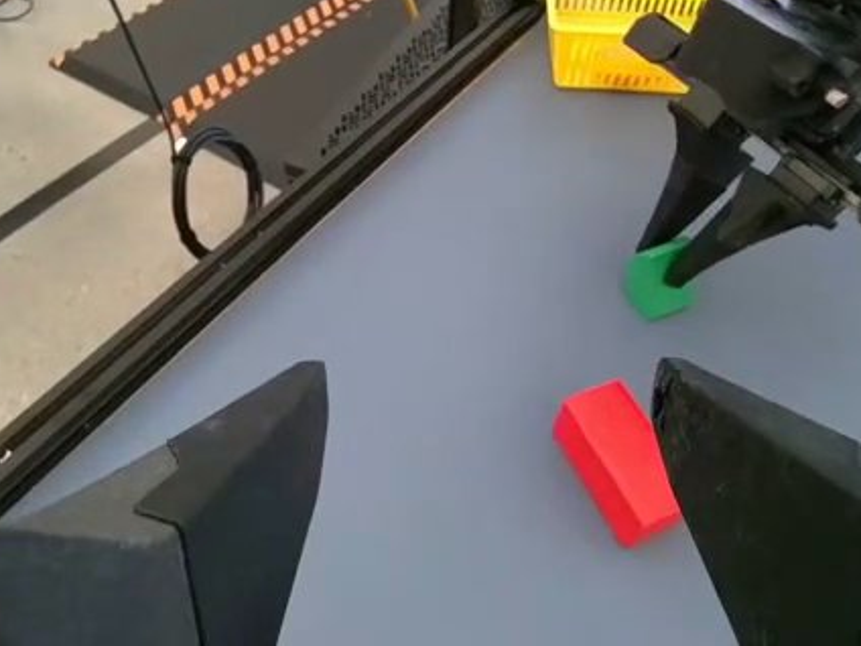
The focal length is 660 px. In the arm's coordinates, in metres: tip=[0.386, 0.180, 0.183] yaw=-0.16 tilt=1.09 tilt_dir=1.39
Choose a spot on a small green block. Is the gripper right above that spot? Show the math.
Small green block: at (658, 299)
Where the gripper would land: below the picture
Error right in the picture ≈ 0.116 m
Error up in the picture ≈ 0.168 m
Picture right, in the arm's axes = (cos(yaw), sin(yaw)) = (cos(-0.16), sin(-0.16)) = (0.987, -0.159)
Picture up, in the arm's axes = (-sin(yaw), cos(yaw)) = (0.159, 0.987)
Move = error right * picture right + error up * picture up = 0.116 * (0.987, -0.159) + 0.168 * (0.159, 0.987) = (0.141, 0.147) m
Goal = tip + move = (0.386, 0.180) + (0.141, 0.147) = (0.527, 0.327) m
Length of the move = sqrt(0.141^2 + 0.147^2) = 0.204 m
Lined up (within 0.02 m)? 0.204 >= 0.02, so no
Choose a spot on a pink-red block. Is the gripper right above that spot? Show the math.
Pink-red block: at (606, 435)
Where the gripper would land: below the picture
Error right in the picture ≈ 0.069 m
Error up in the picture ≈ 0.080 m
Picture right, in the arm's axes = (cos(yaw), sin(yaw)) = (cos(-0.16), sin(-0.16)) = (0.987, -0.159)
Picture up, in the arm's axes = (-sin(yaw), cos(yaw)) = (0.159, 0.987)
Move = error right * picture right + error up * picture up = 0.069 * (0.987, -0.159) + 0.080 * (0.159, 0.987) = (0.081, 0.068) m
Goal = tip + move = (0.386, 0.180) + (0.081, 0.068) = (0.467, 0.248) m
Length of the move = sqrt(0.081^2 + 0.068^2) = 0.106 m
Lined up (within 0.02 m)? 0.106 >= 0.02, so no
